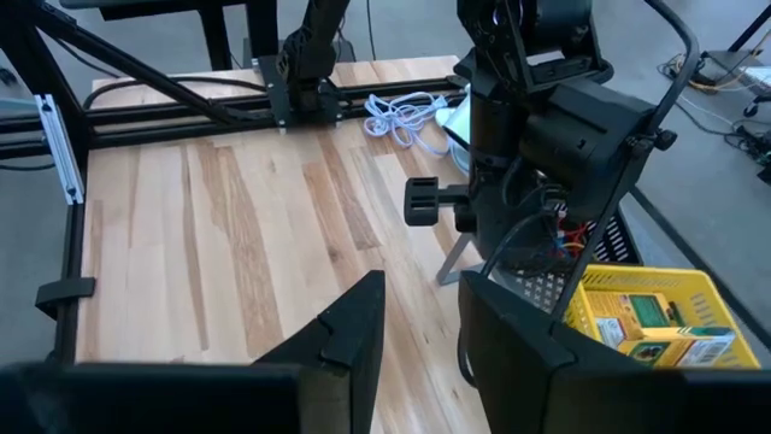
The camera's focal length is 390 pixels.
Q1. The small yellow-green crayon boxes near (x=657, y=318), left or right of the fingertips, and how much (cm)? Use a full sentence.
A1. I need to move sideways to line up with the small yellow-green crayon boxes near (x=657, y=318), and the move is 26.9 cm to the right.

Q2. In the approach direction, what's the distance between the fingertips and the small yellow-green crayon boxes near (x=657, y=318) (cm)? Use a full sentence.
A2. The along-axis distance from the fingertips to the small yellow-green crayon boxes near (x=657, y=318) works out to 24.3 cm.

